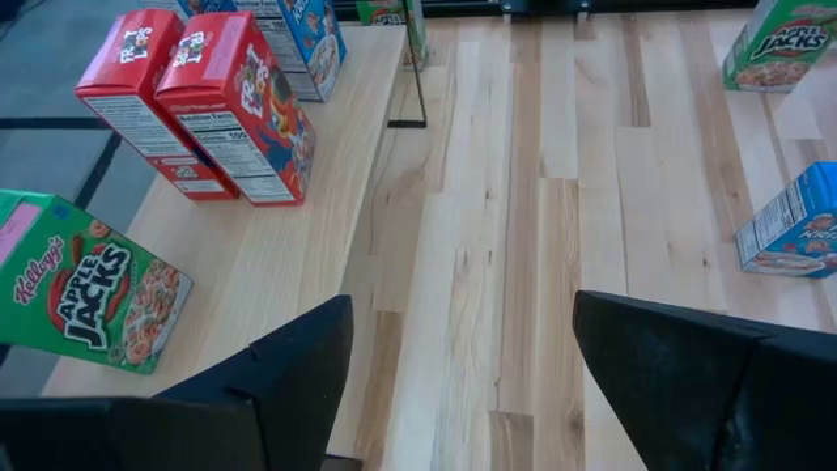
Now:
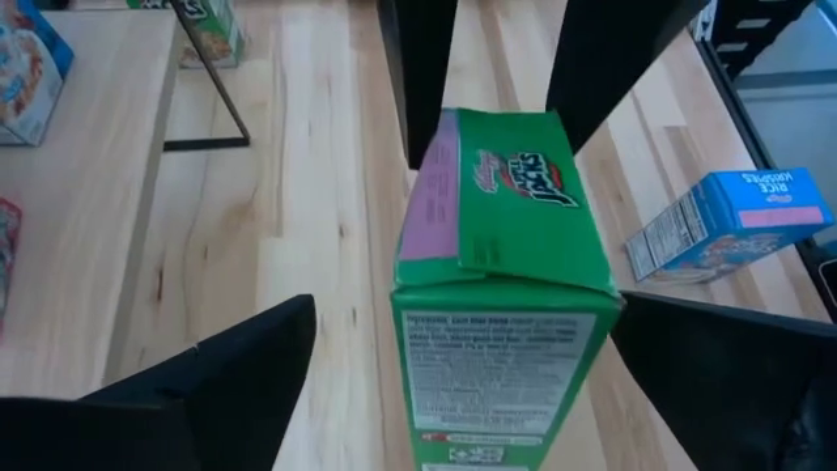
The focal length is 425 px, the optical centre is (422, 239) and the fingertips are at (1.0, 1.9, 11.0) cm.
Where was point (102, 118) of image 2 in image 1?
[360, 90]
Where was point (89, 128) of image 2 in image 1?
[352, 95]
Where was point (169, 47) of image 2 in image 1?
[401, 49]
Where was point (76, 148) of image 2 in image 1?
[345, 106]
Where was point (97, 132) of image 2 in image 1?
[357, 98]
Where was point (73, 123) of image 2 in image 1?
[344, 91]
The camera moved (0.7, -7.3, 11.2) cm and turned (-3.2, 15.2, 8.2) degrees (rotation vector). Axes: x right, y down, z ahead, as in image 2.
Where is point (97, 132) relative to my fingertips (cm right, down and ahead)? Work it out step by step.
Match in image 1: (357, 98)
Lens distortion: small
Corrected for the turn = (357, 98) rotated by (3.2, -15.2, -8.2) degrees = (207, 78)
Shift in x = 207 - 97 = 110 px
Pixels from centre = 207 - 422 = -215 px
Depth = (focal length * move right - pixels from centre * move ahead) / shift = (425 * 0.7 - (-215) * 11.2) / 110 = (297.5 - (-2408)) / 110 = 2705.5 / 110 = 24.6 cm
Right of the camera ~ -19.1 cm
Down from the camera ~ -6.3 cm
From the fingertips = (right, down, depth) - fingertips = (-19.1, -6.3, 24.6) - (1.0, 1.9, 11.0) = (-20.1, -8.2, 13.6) cm
Is that point where the fingertips would close? no
